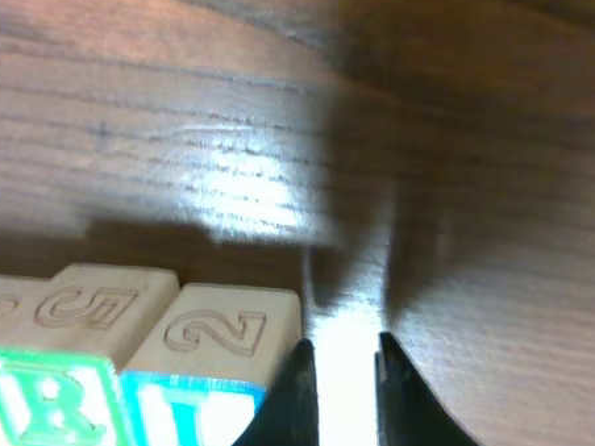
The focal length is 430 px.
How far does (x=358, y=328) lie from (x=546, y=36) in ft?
0.25

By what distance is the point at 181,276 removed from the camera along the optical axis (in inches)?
4.31

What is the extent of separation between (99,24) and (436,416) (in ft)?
0.31

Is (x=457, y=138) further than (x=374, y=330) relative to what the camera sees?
No

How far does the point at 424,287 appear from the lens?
0.10 meters

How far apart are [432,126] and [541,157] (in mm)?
23

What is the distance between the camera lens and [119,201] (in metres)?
0.10

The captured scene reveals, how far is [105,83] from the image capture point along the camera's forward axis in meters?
0.09

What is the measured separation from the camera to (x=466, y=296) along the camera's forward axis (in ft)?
0.32

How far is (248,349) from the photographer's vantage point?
88 mm

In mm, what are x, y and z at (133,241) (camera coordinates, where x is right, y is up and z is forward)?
(-40, -4, 108)

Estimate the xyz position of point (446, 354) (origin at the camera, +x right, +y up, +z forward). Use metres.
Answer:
(0.038, -0.033, 0.105)

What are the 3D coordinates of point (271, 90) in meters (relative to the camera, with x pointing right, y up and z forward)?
(-0.005, 0.027, 0.086)

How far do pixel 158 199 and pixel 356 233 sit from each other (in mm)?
46

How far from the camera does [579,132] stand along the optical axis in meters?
0.08

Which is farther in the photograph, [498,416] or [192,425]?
[498,416]

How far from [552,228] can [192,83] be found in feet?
0.27

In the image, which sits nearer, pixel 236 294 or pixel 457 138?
pixel 457 138

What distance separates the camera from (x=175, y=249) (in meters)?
0.11

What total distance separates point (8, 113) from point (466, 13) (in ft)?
0.32

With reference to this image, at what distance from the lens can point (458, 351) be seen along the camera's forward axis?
0.341 ft
